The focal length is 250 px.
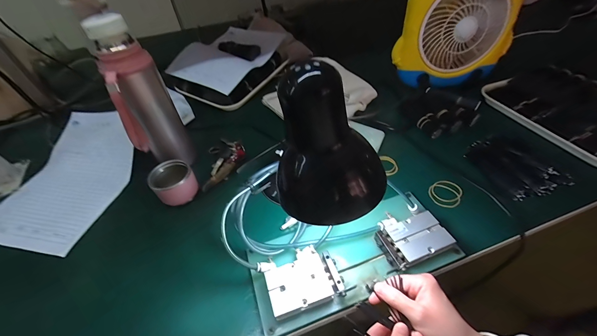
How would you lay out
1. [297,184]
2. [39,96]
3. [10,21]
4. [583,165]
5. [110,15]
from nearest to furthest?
[297,184] < [110,15] < [583,165] < [39,96] < [10,21]

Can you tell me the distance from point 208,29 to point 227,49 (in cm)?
49.0

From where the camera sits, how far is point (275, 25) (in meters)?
0.922

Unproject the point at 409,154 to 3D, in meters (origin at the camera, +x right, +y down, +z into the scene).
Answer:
(0.220, -0.026, 0.499)

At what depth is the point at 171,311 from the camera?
44.9 centimetres

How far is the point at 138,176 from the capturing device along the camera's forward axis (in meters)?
0.493

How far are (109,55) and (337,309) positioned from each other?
465mm

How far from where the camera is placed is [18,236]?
41.8cm

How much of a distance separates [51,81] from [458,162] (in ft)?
4.102

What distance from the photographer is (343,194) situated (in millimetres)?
239

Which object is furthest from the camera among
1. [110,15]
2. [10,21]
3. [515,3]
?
[10,21]

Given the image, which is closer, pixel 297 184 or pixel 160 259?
pixel 297 184

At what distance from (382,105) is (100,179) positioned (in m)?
0.635

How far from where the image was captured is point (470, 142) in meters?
0.486

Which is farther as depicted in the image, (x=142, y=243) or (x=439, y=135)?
(x=439, y=135)

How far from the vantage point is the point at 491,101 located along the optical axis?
56.8 centimetres

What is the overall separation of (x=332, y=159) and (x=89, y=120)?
0.619 meters

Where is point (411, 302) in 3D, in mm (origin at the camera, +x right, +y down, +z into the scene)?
(127, 151, 285)

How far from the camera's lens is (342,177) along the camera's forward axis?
23.3 cm

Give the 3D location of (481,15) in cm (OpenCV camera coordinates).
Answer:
(38.5, -32.2, 53.2)

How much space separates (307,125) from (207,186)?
31.1cm

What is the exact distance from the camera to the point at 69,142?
0.555m

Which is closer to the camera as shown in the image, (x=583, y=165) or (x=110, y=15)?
(x=110, y=15)
